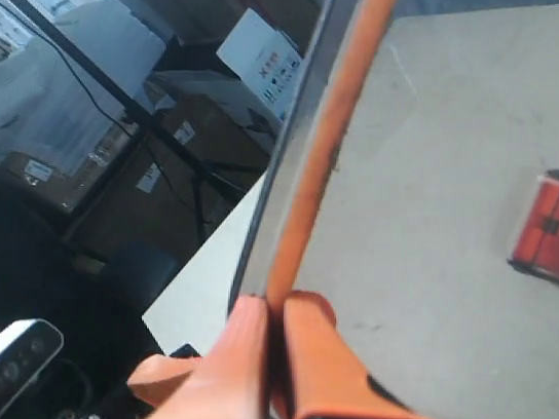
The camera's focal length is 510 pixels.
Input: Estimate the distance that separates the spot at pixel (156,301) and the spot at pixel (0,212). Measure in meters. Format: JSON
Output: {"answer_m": 0.42}
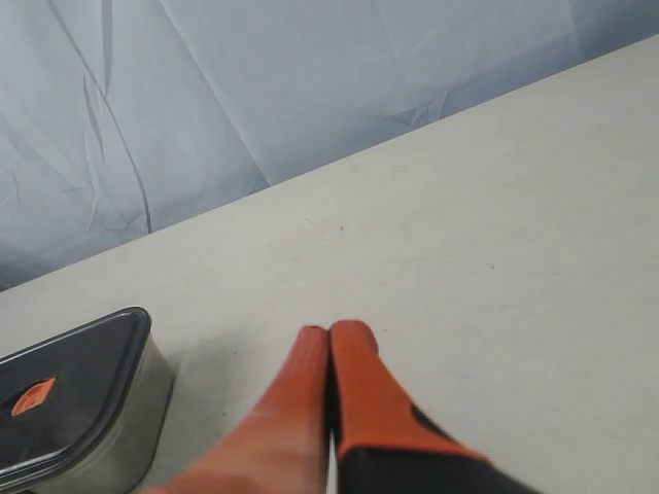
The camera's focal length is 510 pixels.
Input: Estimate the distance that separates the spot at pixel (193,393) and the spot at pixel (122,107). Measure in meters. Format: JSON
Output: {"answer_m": 0.46}
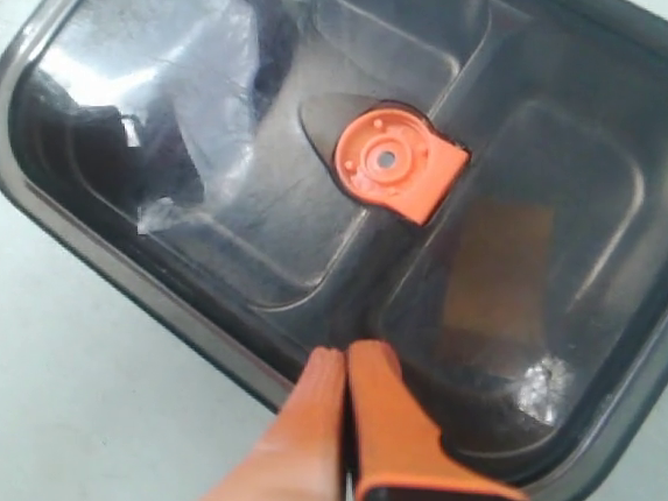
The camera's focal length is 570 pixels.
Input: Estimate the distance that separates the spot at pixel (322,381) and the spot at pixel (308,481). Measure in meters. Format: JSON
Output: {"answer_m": 0.03}
